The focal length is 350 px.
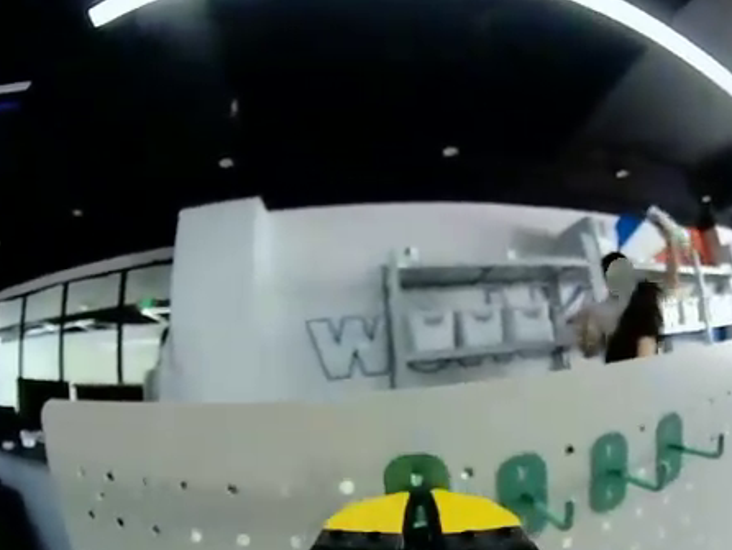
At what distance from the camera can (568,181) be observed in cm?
258.3

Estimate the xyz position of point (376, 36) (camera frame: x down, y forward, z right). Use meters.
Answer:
(-1.329, 1.612, 0.006)

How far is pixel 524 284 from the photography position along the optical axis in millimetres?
2748

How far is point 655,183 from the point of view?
7.972 ft

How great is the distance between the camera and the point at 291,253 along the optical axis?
276.3 centimetres

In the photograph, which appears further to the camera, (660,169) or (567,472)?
(660,169)

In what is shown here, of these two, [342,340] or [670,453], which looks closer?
[670,453]

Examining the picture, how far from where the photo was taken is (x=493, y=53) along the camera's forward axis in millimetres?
1668

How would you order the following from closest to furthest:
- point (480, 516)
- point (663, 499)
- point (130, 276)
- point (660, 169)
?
point (480, 516), point (663, 499), point (660, 169), point (130, 276)

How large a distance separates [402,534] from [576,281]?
10.258 ft

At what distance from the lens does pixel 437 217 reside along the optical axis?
2869 millimetres

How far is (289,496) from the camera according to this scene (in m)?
0.123

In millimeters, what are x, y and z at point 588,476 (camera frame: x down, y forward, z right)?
(95, 122, 106)

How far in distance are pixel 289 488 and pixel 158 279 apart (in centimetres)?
370.6

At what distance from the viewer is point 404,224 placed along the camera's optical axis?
112.05 inches

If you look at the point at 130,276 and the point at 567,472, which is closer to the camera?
the point at 567,472

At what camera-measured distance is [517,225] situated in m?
2.871

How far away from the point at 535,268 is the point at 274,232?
207.4 cm

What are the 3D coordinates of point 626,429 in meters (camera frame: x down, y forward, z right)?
(0.075, 0.128, 0.131)

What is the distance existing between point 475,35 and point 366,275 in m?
1.884

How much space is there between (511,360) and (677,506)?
2631mm

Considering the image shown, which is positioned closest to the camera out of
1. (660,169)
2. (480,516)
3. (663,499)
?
(480,516)

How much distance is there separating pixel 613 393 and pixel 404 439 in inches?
4.23
